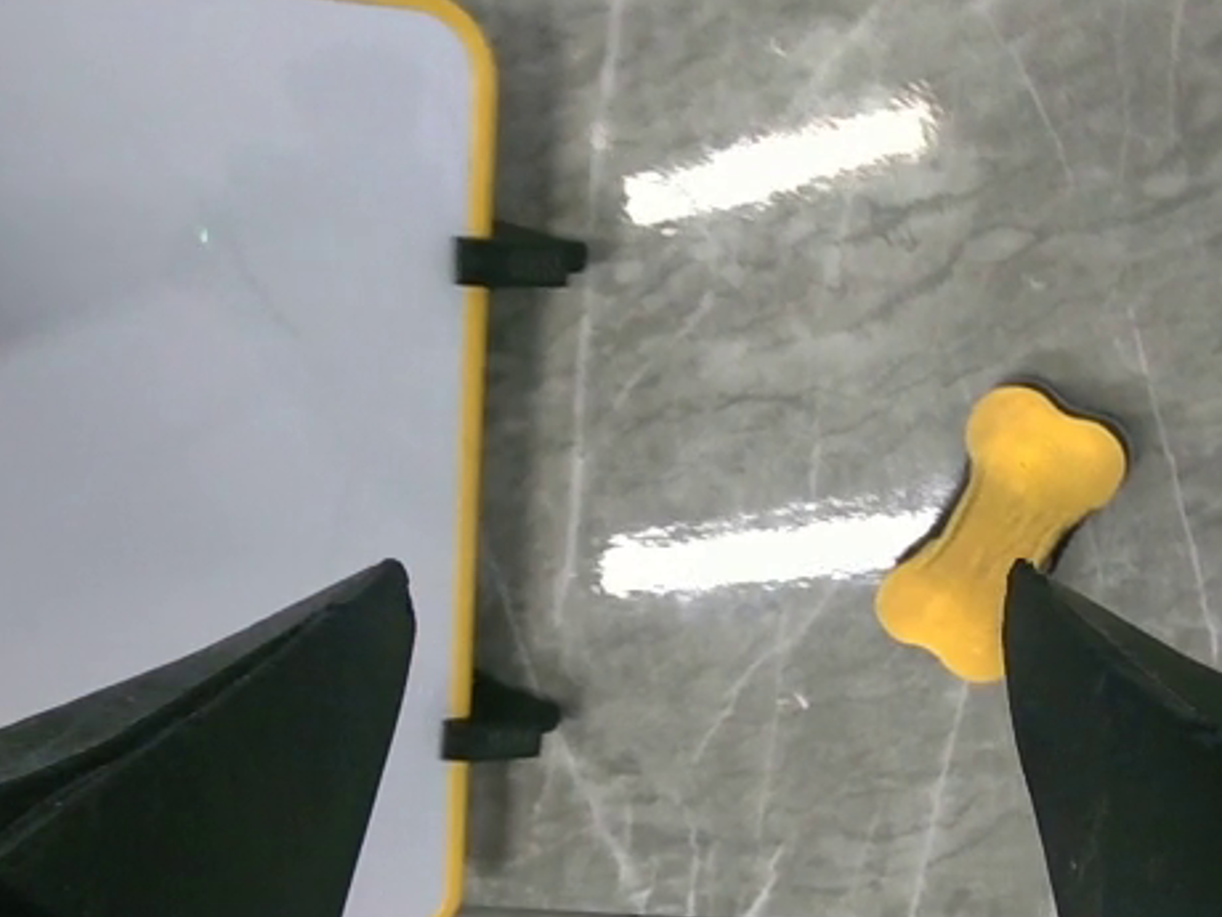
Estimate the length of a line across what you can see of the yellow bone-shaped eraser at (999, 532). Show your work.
Actual size: about 6.8 cm
Opposite edges: (936, 651), (1066, 411)
Size in pixels = sqrt((1066 - 936)^2 + (651 - 411)^2) = 273 px
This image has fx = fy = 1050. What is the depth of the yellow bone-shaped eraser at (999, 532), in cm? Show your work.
Distance = focal length * actual size / size in pixels = 1050 * 6.8 / 273 = 26.2 cm
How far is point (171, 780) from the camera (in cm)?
8.9
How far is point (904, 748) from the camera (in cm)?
29.5
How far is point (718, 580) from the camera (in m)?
0.307
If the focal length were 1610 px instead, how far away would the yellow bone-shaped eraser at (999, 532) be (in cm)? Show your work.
Distance = focal length * actual size / size in pixels = 1610 * 6.8 / 273 = 40.1 cm
